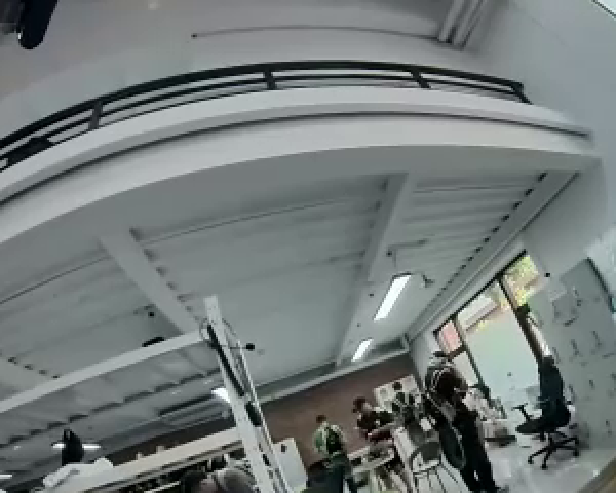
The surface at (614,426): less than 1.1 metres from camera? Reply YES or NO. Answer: NO.
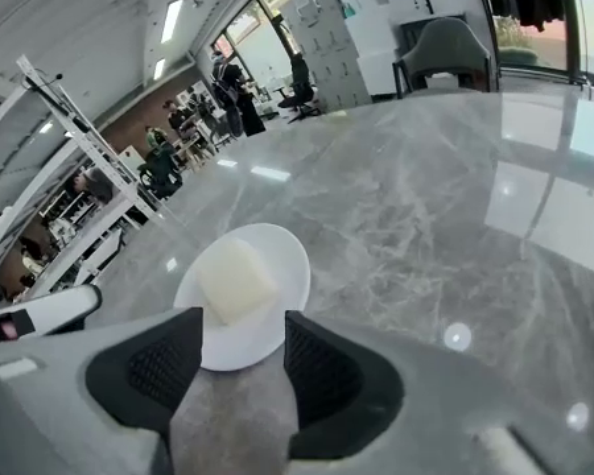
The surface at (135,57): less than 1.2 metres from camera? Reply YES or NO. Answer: NO.
